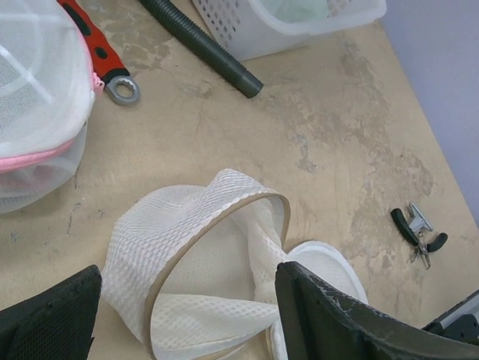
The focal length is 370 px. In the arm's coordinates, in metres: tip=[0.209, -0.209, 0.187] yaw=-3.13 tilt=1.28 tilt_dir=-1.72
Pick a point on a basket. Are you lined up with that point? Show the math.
Basket: pixel (249, 31)
Spot straight below the gripper: (147, 293)
Offset right in the picture ≈ 0.107 m
Offset up in the picture ≈ 0.297 m
Picture right, in the arm's axes = (cos(yaw), sin(yaw)) = (cos(-3.13), sin(-3.13)) = (-1.000, -0.012)
Picture up, in the arm's axes = (-sin(yaw), cos(yaw)) = (0.012, -1.000)
Move = offset right × picture right + offset up × picture up = 0.107 × (-1.000, -0.012) + 0.297 × (0.012, -1.000) = (-0.103, -0.298) m
New position = tip + move = (0.209, -0.209) + (-0.103, -0.298) = (0.106, -0.507) m
Distance to move = √((-0.103)² + (-0.298)²) = 0.315 m
Lined up (within 0.02 m)? 0.315 ≥ 0.02, so no
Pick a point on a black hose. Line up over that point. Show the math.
Black hose: pixel (174, 20)
Spot straight below the gripper: (147, 293)
Offset right in the picture ≈ 0.038 m
Offset up in the picture ≈ 0.323 m
Picture right, in the arm's axes = (cos(yaw), sin(yaw)) = (cos(-3.13), sin(-3.13)) = (-1.000, -0.012)
Picture up, in the arm's axes = (-sin(yaw), cos(yaw)) = (0.012, -1.000)
Move = offset right × picture right + offset up × picture up = 0.038 × (-1.000, -0.012) + 0.323 × (0.012, -1.000) = (-0.034, -0.323) m
New position = tip + move = (0.209, -0.209) + (-0.034, -0.323) = (0.175, -0.532) m
Distance to move = √((-0.034)² + (-0.323)²) = 0.325 m
Already lined up (within 0.02 m)? 0.325 ≥ 0.02, so no
